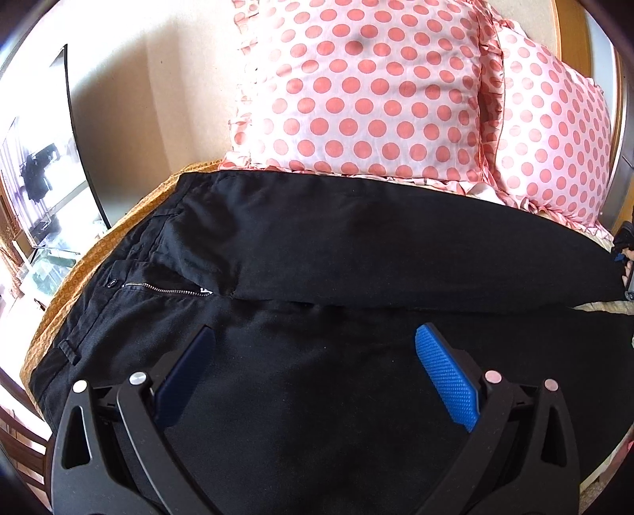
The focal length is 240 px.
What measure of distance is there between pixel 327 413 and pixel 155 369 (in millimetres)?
103

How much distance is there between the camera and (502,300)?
0.18 m

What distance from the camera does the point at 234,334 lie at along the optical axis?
0.17 meters

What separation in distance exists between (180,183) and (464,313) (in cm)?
44.1

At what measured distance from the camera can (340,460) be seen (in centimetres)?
10.2

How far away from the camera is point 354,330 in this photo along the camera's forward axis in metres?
0.17

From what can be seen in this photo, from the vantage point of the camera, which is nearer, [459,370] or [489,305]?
[459,370]

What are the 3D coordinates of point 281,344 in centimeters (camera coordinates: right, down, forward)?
(-2.5, 6.0, 16.1)

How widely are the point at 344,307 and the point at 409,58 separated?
388mm

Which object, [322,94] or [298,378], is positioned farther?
[322,94]

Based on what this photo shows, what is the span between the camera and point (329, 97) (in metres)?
0.32

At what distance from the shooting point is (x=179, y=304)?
0.19m

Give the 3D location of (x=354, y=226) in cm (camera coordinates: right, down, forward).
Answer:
(3.9, -3.4, 25.2)

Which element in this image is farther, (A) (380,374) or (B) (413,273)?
(B) (413,273)

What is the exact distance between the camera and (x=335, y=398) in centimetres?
13.3

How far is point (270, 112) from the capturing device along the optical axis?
0.34 metres

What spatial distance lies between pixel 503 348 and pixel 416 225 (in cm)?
16.6
